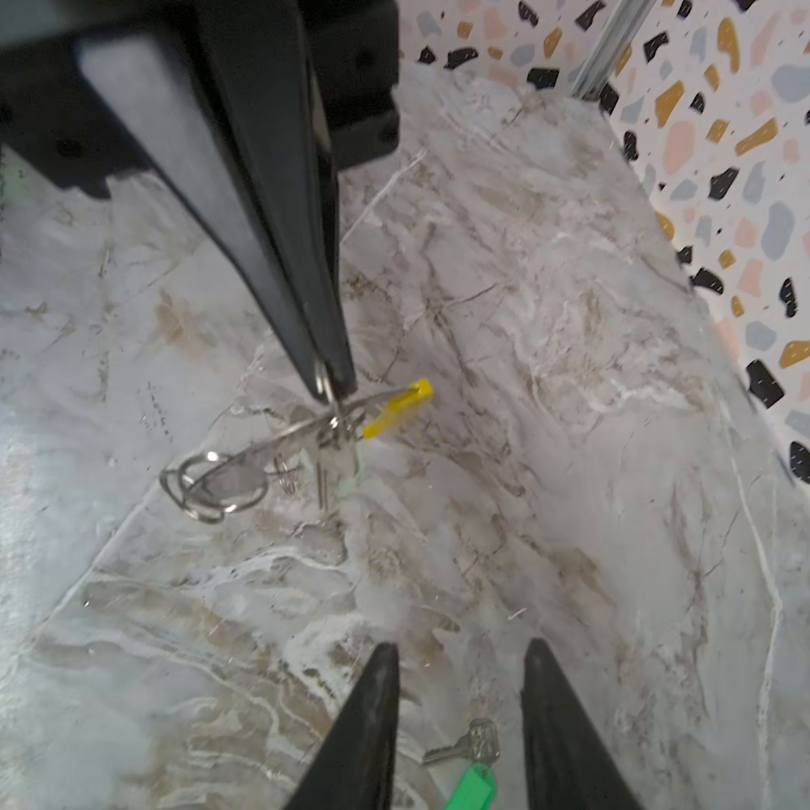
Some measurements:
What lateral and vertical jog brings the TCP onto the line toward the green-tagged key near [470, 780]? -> Move the gripper 0.8 cm to the right and 24.1 cm down.
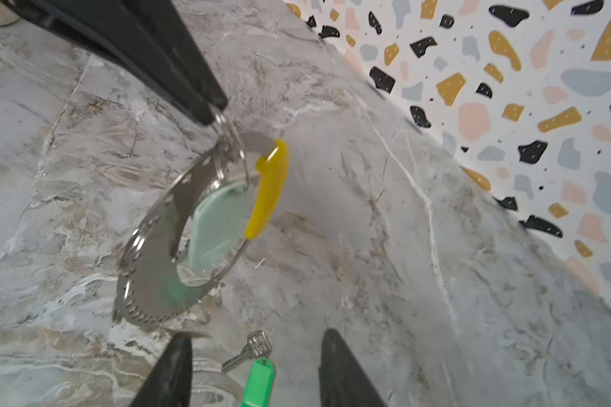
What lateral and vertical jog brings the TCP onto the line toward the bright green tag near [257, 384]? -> Move the gripper 0.4 cm to the right and 23.4 cm down.
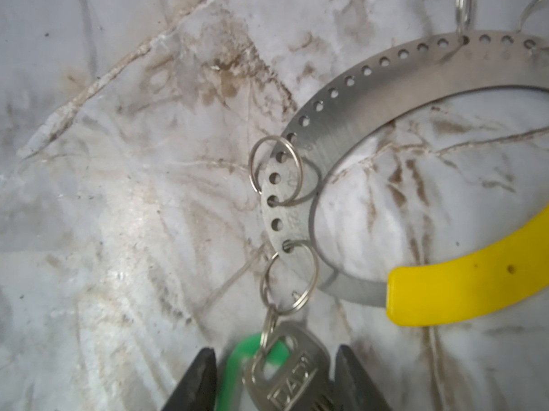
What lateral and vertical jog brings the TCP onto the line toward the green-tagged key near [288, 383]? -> Move the gripper 0.6 cm to the right and 0.7 cm down.
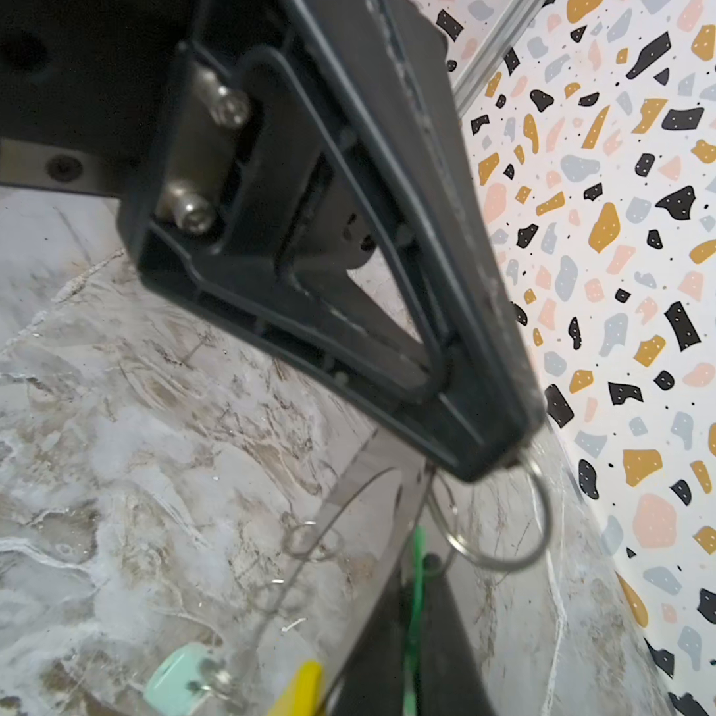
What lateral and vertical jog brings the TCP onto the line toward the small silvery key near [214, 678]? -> Move the gripper 11.8 cm to the left and 21.4 cm down.
